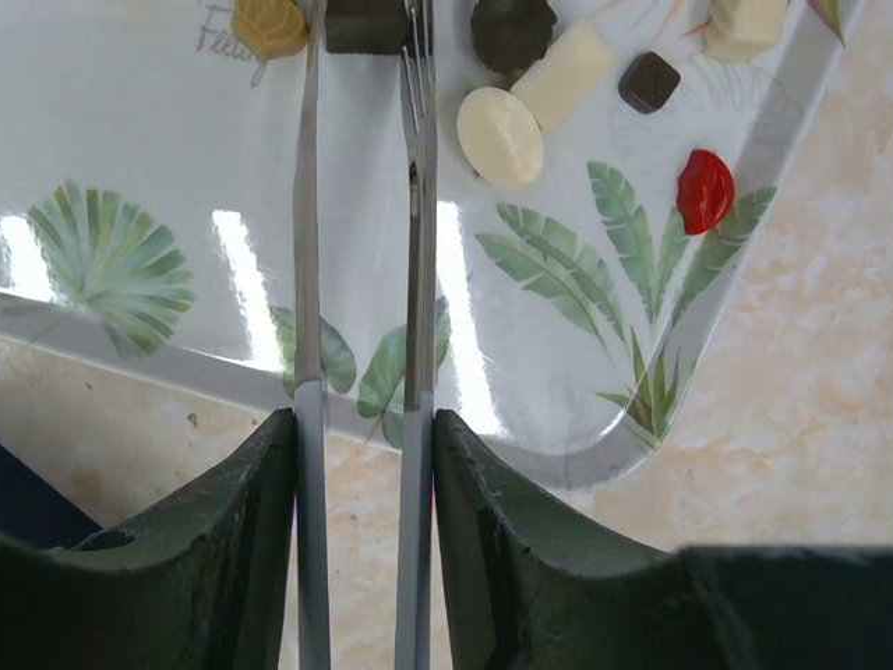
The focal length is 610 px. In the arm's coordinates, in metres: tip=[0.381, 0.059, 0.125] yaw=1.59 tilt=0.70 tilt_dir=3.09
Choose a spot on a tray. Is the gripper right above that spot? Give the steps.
Tray: pixel (45, 164)
Spot straight below the gripper: (357, 347)
Gap right in the picture ≈ -0.116 m
Gap up in the picture ≈ 0.071 m
Picture right, in the arm's axes = (cos(yaw), sin(yaw)) = (cos(1.59), sin(1.59)) = (-0.019, 1.000)
Picture up, in the arm's axes = (-sin(yaw), cos(yaw)) = (-1.000, -0.019)
Move = gap right × picture right + gap up × picture up = -0.116 × (-0.019, 1.000) + 0.071 × (-1.000, -0.019) = (-0.069, -0.117) m
Target = tip + move = (0.381, 0.059) + (-0.069, -0.117) = (0.312, -0.058) m
Distance to move = √((-0.069)² + (-0.117)²) = 0.136 m
Lined up (within 0.02 m)? 0.136 ≥ 0.02, so no
